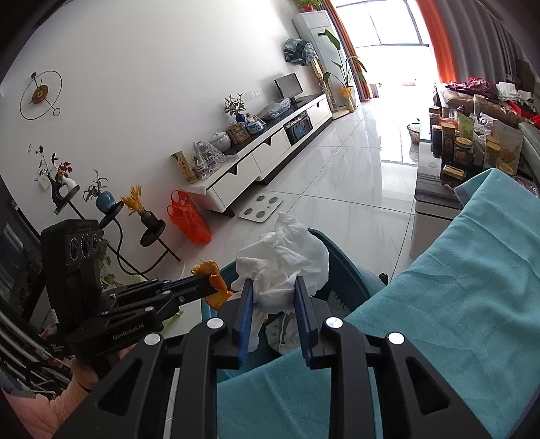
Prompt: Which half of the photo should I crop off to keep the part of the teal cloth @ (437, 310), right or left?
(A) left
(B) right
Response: (A)

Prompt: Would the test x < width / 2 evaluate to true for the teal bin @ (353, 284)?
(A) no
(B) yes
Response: (A)

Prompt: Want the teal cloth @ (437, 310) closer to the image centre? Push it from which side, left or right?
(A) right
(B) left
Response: (A)

